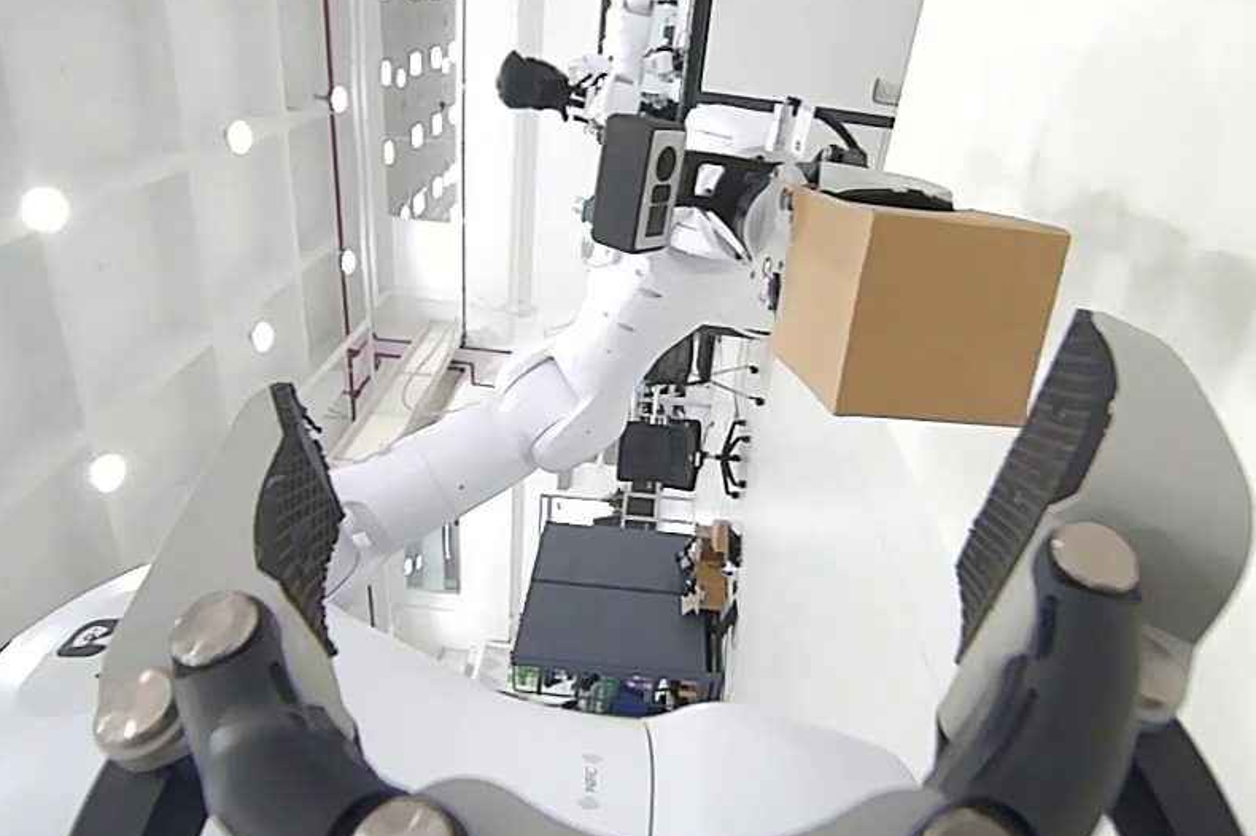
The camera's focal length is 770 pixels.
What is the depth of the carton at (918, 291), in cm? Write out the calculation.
True size ≈ 8.6 cm
Endpoints: (899, 418), (931, 208)
Size in the image = sqrt((931 - 899)^2 + (418 - 208)^2) = 212 px
Depth = focal length * true size / size in the image = 770 * 8.6 / 212 = 31.2 cm
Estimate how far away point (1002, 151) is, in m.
0.549
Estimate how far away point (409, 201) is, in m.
7.182
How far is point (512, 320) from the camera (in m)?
7.540
